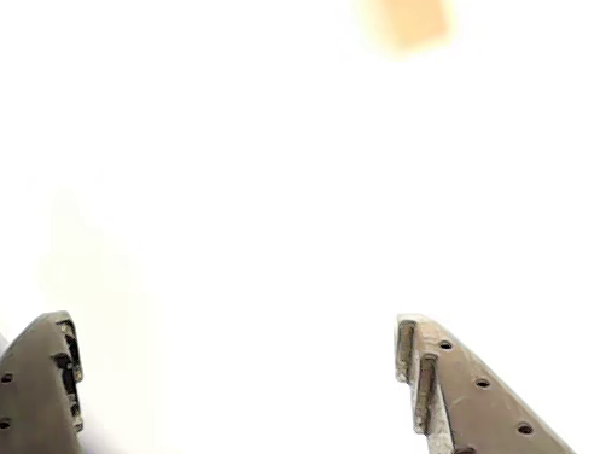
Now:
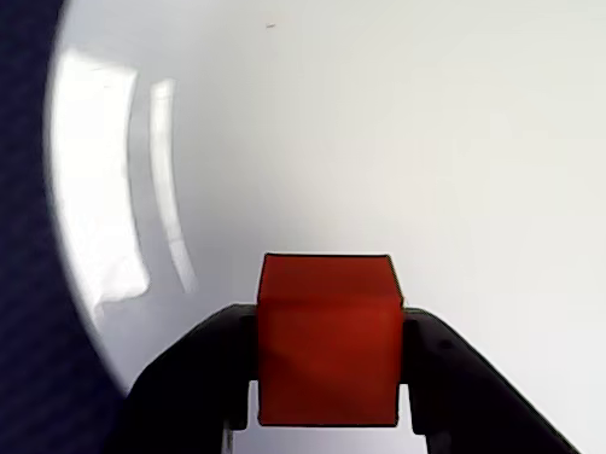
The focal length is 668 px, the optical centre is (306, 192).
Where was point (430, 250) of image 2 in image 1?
[360, 177]
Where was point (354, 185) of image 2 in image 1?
[267, 103]
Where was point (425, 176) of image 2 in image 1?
[352, 92]
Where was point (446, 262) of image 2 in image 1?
[379, 191]
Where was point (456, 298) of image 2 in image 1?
[393, 232]
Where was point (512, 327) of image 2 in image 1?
[458, 263]
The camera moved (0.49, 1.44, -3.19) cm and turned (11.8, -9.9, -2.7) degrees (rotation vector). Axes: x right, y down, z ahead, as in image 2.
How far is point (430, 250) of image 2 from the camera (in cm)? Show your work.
Match in image 1: (360, 177)
Lens distortion: small
Without the rotation = (360, 177) rotated by (-11.8, 9.9, 2.7) degrees = (479, 323)
Parallax in y = 323 - 250 = 73 px
Pixels from centre = 323 - 192 = 131 px
Depth = (focal length · move down - pixels from centre · move ahead) / parallax = (668 · 1.44 - 131 · (-3.19)) / 73 = (961.92 - (-417.89)) / 73 = 1379.81 / 73 = 18.9 cm
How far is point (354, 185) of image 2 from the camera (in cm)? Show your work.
Match in image 1: (267, 103)
Lens distortion: small
Without the rotation = (267, 103) rotated by (-11.8, 9.9, 2.7) degrees = (384, 242)
Parallax in y = 242 - 185 = 57 px
Pixels from centre = 242 - 192 = 50 px
Depth = (focal length · move down - pixels from centre · move ahead) / parallax = (668 · 1.44 - 50 · (-3.19)) / 57 = (961.92 - (-159.5)) / 57 = 1121.42 / 57 = 19.7 cm
